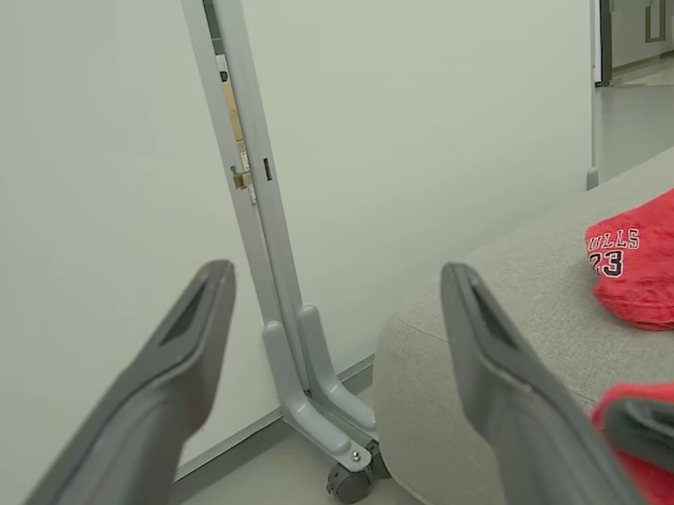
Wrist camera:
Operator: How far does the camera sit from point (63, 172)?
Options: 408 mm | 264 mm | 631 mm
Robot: 631 mm
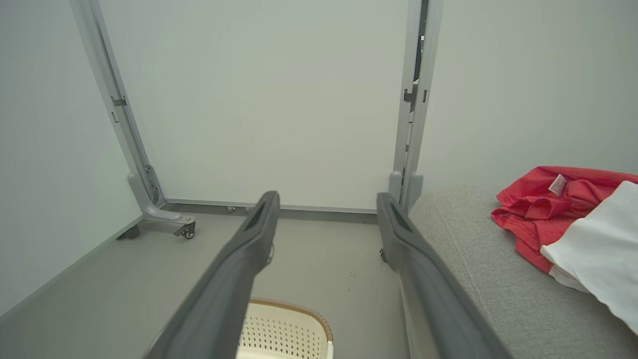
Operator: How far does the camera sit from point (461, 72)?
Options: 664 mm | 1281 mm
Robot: 664 mm
